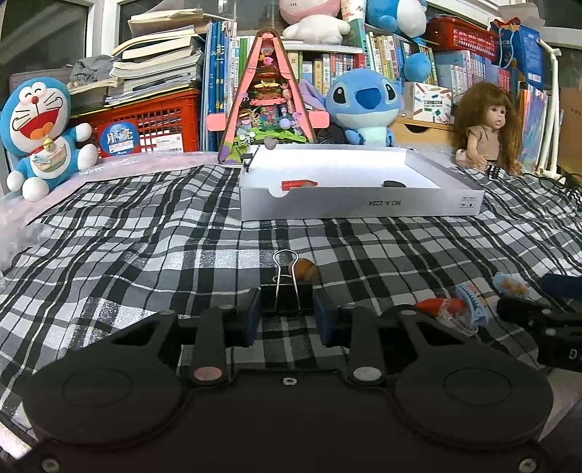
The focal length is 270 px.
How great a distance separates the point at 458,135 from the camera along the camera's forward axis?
1.788ft

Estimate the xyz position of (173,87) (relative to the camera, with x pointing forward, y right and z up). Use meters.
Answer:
(0.442, -0.224, 0.276)

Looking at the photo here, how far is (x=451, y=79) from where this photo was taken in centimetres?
52.7

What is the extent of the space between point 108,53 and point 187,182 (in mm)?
694

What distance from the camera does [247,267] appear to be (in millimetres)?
200

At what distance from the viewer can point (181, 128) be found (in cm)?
50.6

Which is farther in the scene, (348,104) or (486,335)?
(348,104)

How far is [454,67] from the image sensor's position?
0.51 metres

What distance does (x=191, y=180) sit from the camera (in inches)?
13.23

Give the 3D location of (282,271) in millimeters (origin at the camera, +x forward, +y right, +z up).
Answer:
(198, -5, -31)

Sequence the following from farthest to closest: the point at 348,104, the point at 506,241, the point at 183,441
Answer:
1. the point at 348,104
2. the point at 506,241
3. the point at 183,441

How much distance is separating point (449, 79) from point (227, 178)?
2.026ft

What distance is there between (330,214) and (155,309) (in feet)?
0.60

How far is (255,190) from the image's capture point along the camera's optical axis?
0.25 meters

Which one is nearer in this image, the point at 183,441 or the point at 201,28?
the point at 183,441

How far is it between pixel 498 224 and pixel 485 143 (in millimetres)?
357

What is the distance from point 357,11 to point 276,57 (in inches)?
12.78

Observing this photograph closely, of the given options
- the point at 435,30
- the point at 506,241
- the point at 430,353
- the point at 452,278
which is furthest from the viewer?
the point at 435,30

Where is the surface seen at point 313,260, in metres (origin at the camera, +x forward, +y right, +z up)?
(0.212, 0.019, -0.025)

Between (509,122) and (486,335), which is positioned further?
(509,122)

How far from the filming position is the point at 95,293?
0.488ft

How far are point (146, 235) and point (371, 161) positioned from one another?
38.5cm

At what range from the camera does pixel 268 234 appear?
0.24 meters
